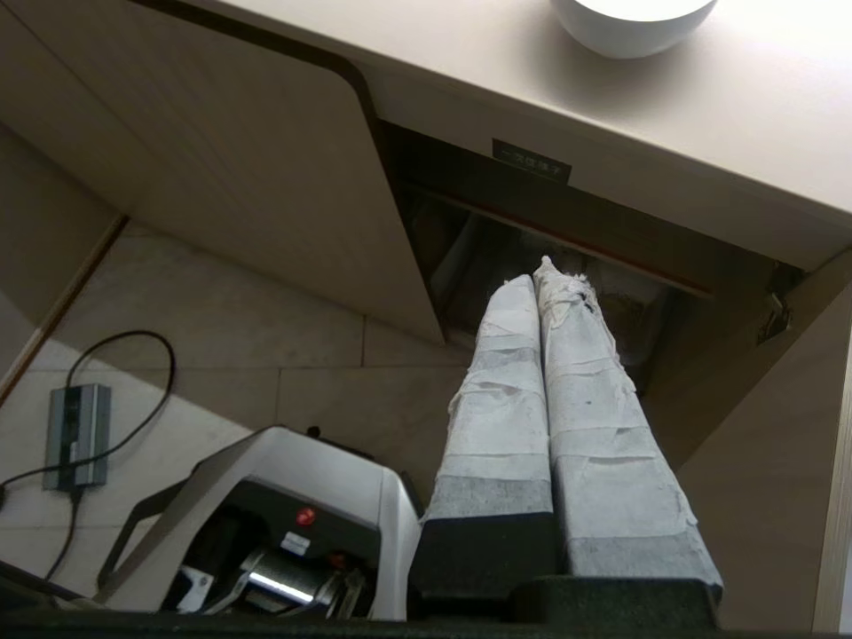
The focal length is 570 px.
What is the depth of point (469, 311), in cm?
118.3
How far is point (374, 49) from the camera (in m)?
0.395
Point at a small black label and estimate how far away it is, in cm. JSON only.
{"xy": [532, 161], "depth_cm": 47.1}
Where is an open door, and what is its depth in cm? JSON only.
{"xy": [772, 461], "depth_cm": 43.6}
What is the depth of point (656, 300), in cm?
102.3
